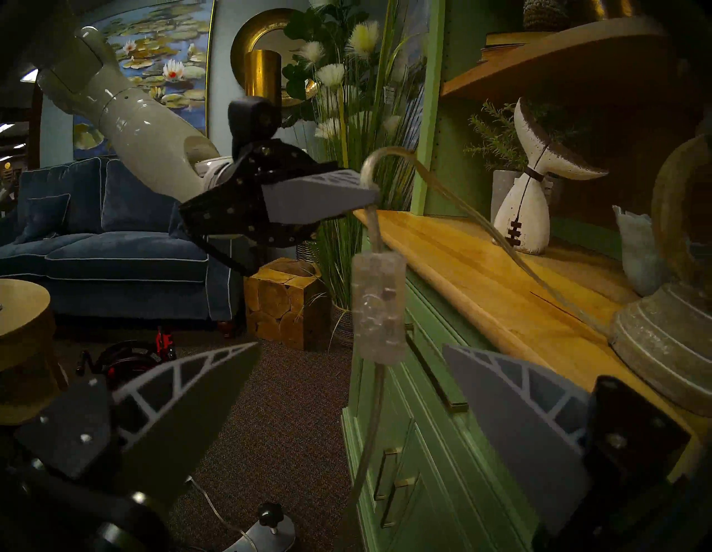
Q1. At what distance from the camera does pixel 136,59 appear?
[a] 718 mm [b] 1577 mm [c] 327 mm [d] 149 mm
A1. b

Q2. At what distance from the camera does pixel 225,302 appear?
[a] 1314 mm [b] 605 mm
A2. a

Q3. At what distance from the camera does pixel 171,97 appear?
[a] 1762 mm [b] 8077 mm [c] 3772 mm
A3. a

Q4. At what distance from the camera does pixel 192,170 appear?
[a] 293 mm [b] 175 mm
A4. a

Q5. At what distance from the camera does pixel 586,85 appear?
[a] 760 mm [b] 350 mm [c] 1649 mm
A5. b

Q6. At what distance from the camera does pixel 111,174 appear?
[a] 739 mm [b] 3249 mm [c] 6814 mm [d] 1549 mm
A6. d

